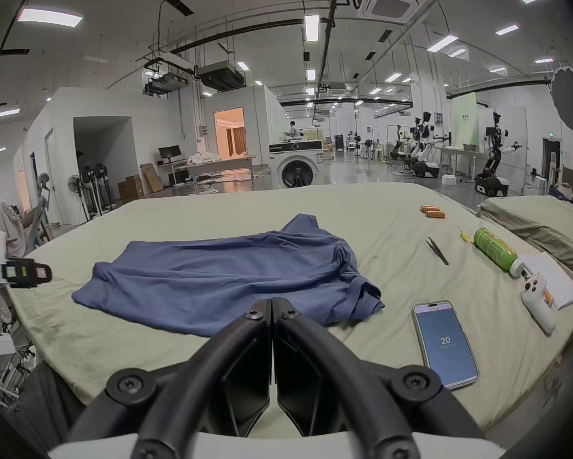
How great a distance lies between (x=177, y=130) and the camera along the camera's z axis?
5.892 m

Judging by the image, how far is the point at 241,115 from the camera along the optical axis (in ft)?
21.266

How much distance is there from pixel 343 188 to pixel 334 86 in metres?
8.718

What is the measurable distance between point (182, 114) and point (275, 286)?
7.603 meters

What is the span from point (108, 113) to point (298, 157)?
515.2cm

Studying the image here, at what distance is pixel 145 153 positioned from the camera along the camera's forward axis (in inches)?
186.18

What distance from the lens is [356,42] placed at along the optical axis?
5659 mm

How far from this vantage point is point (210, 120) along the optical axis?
6.405 m

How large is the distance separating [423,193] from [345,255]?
788mm

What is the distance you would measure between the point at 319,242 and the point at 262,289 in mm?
198

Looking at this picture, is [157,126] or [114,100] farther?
[157,126]

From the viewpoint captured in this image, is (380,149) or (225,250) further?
(380,149)

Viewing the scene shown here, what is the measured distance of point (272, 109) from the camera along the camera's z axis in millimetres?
6948

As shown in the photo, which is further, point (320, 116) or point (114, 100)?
point (320, 116)

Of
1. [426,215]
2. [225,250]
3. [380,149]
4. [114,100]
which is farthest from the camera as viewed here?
[380,149]

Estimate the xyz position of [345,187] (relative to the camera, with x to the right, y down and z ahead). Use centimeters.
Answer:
(31.6, -21.8, 104.2)

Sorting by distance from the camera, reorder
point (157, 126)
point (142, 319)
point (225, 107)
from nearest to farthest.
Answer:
point (142, 319)
point (157, 126)
point (225, 107)

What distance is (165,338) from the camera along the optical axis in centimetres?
25.7

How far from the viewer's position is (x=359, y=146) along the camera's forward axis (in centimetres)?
748.9

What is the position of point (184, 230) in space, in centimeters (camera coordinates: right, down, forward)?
(-37.0, 0.7, 67.5)

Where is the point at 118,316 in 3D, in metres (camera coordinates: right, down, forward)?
(-0.321, 0.179, 0.283)

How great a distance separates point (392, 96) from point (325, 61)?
3868mm

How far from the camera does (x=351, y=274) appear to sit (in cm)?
34.4
